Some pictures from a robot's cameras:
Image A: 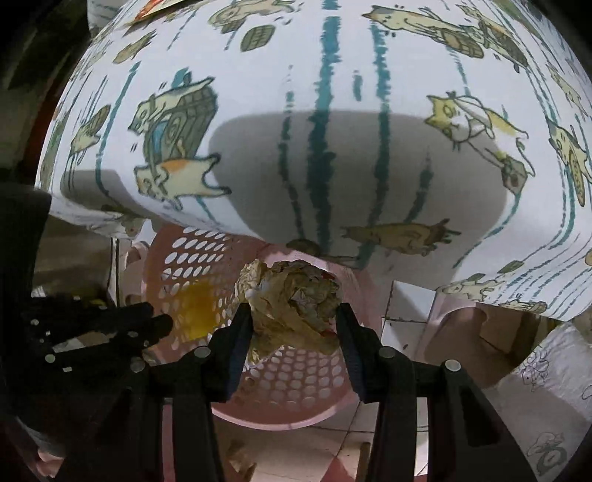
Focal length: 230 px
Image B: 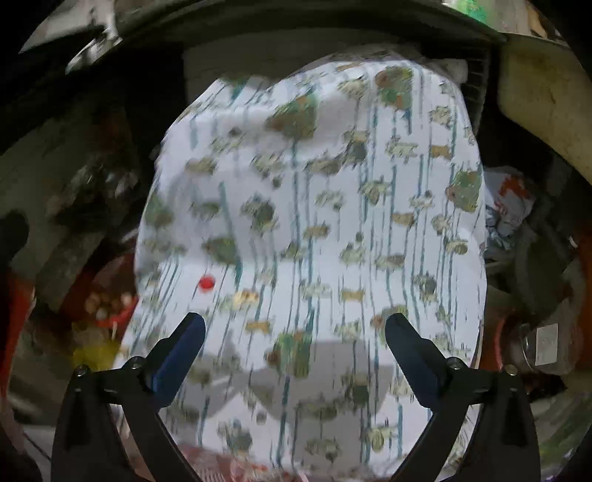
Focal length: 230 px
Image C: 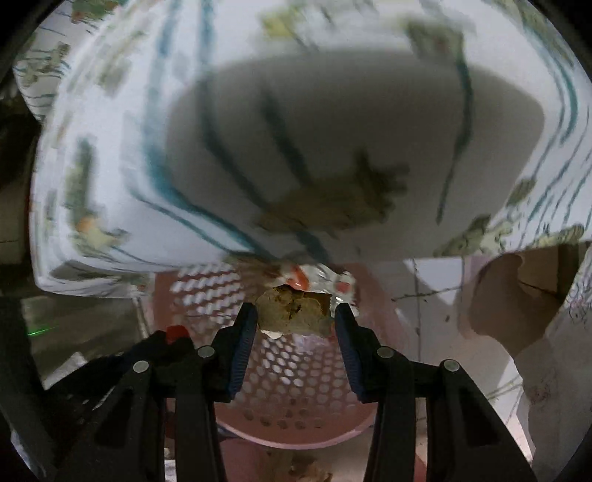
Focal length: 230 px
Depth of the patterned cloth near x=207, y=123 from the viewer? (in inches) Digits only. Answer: 1.5
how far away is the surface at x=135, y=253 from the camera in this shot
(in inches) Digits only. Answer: 3.0
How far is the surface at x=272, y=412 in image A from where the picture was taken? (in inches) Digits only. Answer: 8.2
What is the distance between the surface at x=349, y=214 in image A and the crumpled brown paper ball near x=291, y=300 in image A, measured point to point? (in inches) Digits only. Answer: 2.2
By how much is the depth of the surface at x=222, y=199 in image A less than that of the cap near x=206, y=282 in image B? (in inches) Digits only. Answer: 12.3
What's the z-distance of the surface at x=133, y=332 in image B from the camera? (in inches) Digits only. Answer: 12.1
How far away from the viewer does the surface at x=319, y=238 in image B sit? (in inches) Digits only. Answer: 14.8
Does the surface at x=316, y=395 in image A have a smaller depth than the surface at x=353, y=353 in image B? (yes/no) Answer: yes
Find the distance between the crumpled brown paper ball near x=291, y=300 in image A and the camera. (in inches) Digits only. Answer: 4.3
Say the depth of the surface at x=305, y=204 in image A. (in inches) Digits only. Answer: 2.8
